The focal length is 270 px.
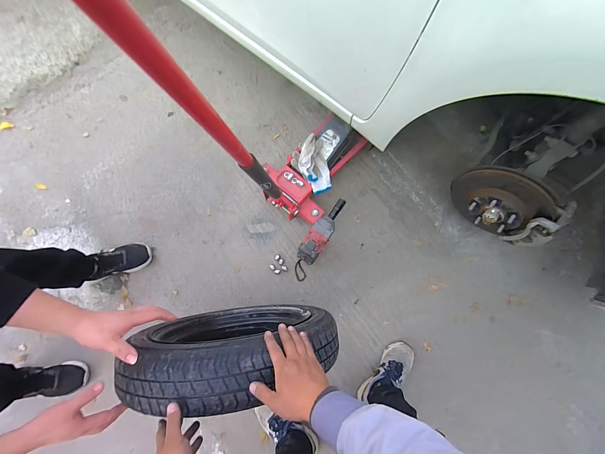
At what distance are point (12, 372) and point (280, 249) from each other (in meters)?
0.957

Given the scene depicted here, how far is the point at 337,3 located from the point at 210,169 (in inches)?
31.28

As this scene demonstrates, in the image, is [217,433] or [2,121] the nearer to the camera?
[217,433]

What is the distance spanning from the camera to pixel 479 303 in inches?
44.24

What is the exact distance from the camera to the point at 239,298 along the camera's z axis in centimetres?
108.3

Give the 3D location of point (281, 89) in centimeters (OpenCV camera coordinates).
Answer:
(-10.3, -67.2, 131.2)

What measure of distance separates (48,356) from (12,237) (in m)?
0.514

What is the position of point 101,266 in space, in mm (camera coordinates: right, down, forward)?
(-757, 148, 1012)

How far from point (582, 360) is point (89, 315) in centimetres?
163.4

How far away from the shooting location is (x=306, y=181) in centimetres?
103.9

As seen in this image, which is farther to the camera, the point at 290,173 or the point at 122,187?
the point at 122,187

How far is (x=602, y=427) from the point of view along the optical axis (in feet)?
3.198

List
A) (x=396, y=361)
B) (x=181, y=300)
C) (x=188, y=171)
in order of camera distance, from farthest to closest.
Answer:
(x=188, y=171)
(x=181, y=300)
(x=396, y=361)

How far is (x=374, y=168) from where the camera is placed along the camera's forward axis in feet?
4.017

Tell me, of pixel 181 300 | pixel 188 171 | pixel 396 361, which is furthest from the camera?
pixel 188 171

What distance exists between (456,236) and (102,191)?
1.559 m

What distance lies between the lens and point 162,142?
1.202 metres

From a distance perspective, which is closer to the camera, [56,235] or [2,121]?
[56,235]

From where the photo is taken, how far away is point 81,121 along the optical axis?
1247 millimetres

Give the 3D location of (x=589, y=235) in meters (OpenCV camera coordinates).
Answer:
(1.211, 0.035, 1.132)

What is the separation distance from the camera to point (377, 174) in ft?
4.018

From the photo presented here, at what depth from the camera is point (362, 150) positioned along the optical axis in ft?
4.113

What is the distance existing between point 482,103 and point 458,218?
0.533 meters
